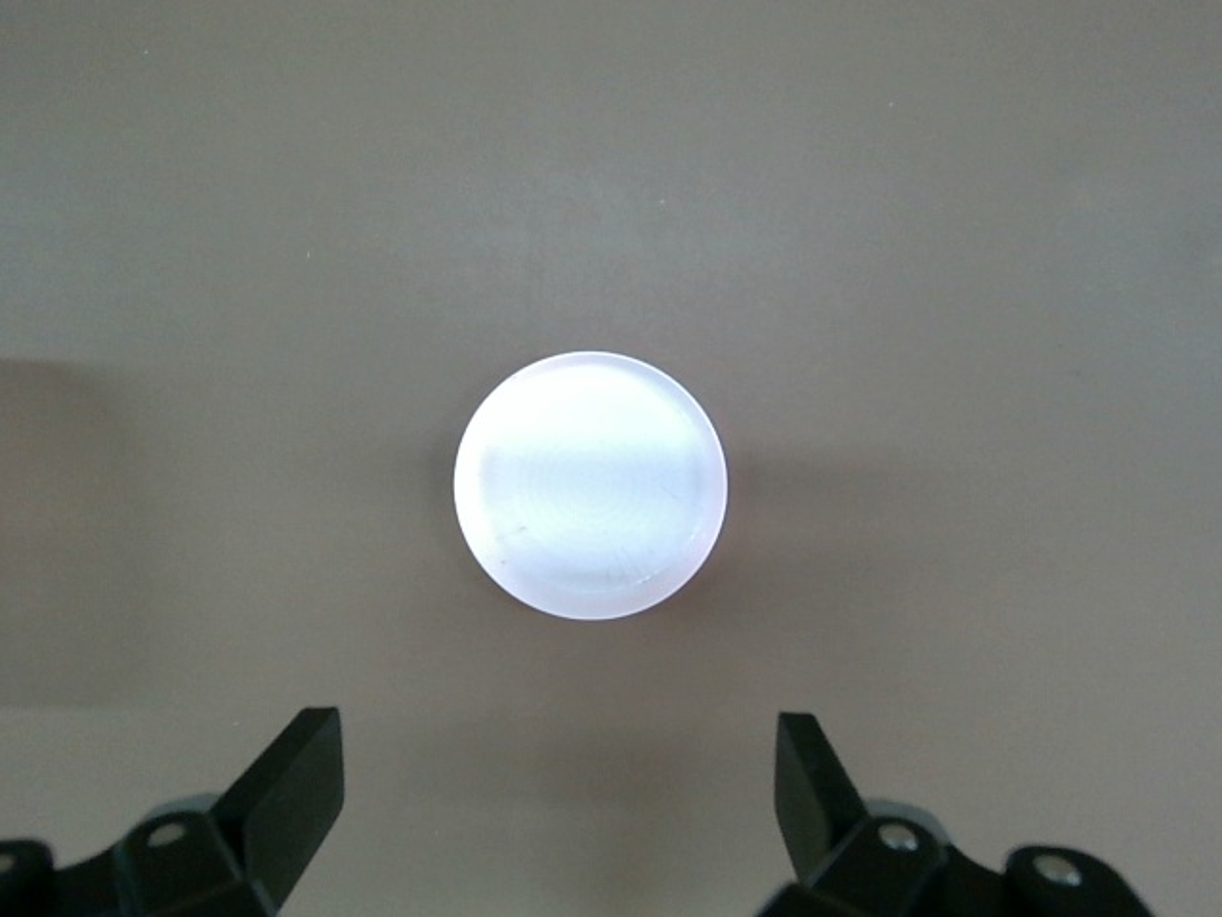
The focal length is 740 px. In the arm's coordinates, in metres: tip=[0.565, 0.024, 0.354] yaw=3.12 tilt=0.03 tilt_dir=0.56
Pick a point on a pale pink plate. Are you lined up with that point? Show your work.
Pale pink plate: pixel (590, 484)
Spot straight below the gripper: (606, 480)
Offset right in the image ~ -0.011 m
Offset up in the image ~ -0.003 m
Image right, in the arm's axes = (cos(yaw), sin(yaw)) = (cos(3.12), sin(3.12)) = (-1.000, 0.022)
Image up, in the arm's axes = (-sin(yaw), cos(yaw)) = (-0.022, -1.000)
Move = offset right * image right + offset up * image up = -0.011 * (-1.000, 0.022) + (-0.003) * (-0.022, -1.000) = (0.011, 0.003) m
New position = tip + move = (0.565, 0.024) + (0.011, 0.003) = (0.576, 0.027) m
Distance to move = sqrt(0.011**2 + 0.003**2) = 0.011 m
Lined up (within 0.02 m)? 0.011 < 0.02, so yes
